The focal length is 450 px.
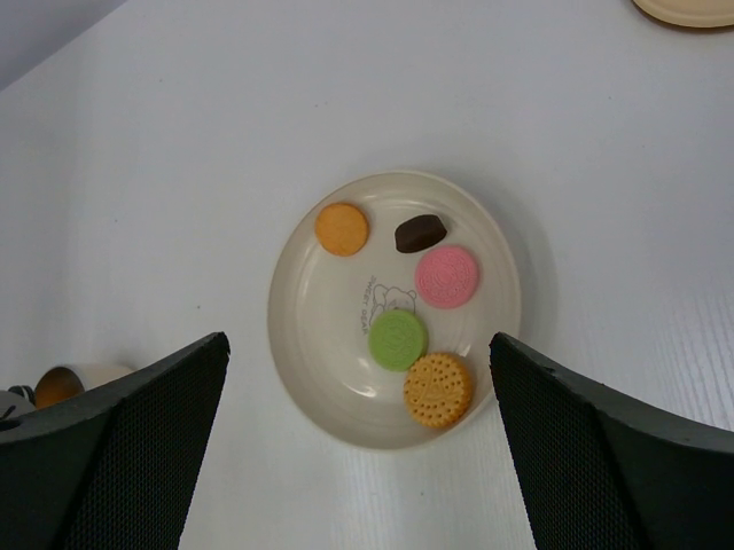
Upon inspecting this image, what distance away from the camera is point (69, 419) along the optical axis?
0.255ft

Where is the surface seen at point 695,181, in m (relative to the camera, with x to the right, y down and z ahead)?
(0.191, -0.057, 0.258)

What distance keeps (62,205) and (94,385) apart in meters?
0.314

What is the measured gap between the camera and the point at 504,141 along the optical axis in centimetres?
31.7

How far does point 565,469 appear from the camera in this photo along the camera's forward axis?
9.4cm

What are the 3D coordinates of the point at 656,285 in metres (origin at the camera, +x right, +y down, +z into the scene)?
(0.169, 0.004, 0.260)

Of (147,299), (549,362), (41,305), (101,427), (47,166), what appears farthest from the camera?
(47,166)

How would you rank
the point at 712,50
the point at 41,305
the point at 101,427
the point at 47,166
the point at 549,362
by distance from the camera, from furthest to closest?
the point at 47,166
the point at 41,305
the point at 712,50
the point at 549,362
the point at 101,427

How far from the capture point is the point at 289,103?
1.386 ft

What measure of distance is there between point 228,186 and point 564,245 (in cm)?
31.6

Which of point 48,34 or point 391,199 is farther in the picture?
point 48,34

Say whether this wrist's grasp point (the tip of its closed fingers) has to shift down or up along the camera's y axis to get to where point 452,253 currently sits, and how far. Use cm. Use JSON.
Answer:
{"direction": "up", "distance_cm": 3.7}

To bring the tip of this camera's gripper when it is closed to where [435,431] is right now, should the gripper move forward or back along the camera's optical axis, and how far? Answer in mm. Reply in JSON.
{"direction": "forward", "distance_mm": 140}

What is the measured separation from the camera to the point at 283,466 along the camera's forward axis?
14.30 inches

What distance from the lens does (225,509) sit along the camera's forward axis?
386 mm

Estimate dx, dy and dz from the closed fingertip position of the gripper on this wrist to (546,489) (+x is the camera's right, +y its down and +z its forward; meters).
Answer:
(0.046, 0.029, -0.045)

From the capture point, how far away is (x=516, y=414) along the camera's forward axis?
12.4cm

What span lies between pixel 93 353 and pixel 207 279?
0.640ft

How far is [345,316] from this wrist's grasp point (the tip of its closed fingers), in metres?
0.203

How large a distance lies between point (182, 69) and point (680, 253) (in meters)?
0.521

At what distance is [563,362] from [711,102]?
17.5 centimetres

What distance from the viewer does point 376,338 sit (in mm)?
326

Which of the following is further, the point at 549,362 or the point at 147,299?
the point at 147,299

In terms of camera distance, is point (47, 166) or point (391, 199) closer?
point (391, 199)

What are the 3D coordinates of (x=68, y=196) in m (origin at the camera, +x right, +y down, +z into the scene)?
(-0.398, -0.110, 0.593)

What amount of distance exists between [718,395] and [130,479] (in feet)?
0.920

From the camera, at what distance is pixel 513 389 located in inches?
5.00
